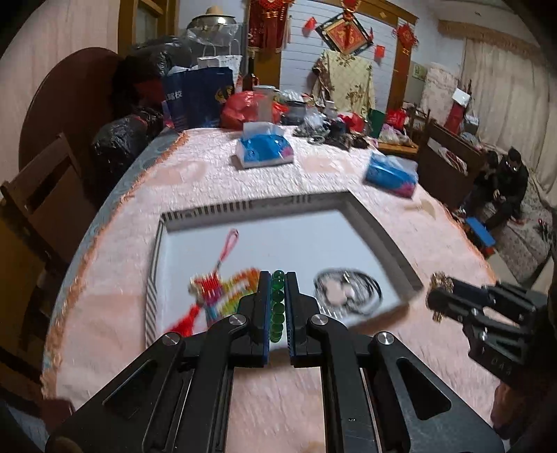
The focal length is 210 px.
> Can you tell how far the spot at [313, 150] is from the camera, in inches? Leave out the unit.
24.0
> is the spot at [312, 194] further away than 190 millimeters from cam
yes
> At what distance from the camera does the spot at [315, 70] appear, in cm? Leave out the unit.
217.6
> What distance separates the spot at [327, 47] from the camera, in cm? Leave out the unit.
202.3
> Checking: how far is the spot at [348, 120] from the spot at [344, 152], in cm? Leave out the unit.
137.4
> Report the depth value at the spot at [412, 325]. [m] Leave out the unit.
0.220
